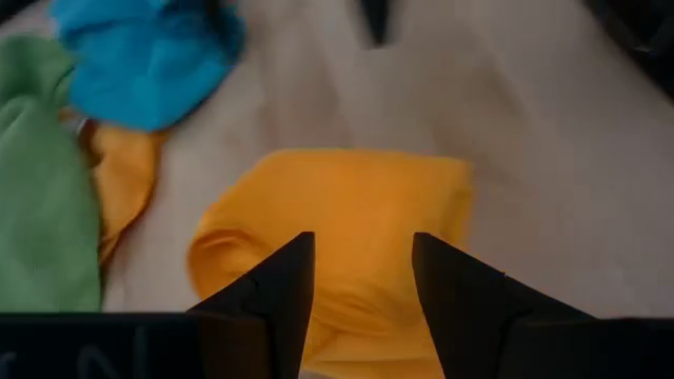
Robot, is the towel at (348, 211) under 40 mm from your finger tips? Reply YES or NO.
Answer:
NO
